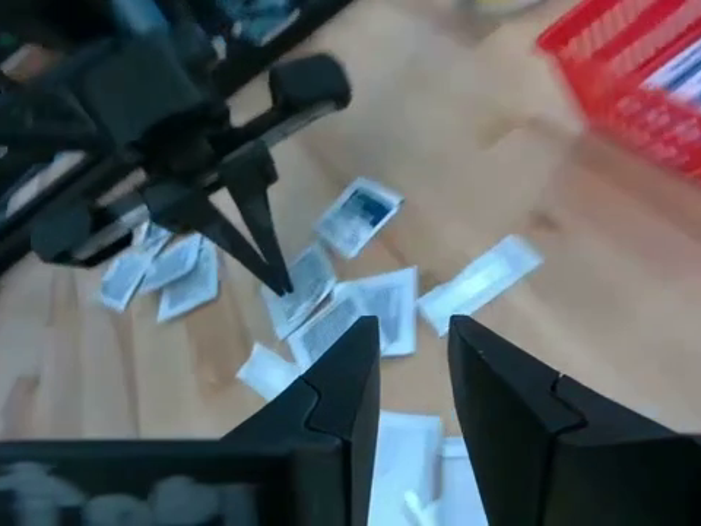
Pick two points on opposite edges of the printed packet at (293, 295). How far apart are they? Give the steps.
Real size ≈ 4.9 cm
Edges: (270, 317), (330, 262)
Size in pixels = √((330 - 270)² + (317 - 262)²) = 81 px
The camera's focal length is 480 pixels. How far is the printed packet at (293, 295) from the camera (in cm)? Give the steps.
Distance from the camera = focal length · real size / size in pixels = 480 · 4.9 / 81 = 29.0 cm
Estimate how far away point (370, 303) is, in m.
0.259
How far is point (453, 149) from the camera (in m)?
0.300
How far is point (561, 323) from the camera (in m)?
0.207
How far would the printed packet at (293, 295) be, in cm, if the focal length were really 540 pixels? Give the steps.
Distance from the camera = focal length · real size / size in pixels = 540 · 4.9 / 81 = 32.7 cm
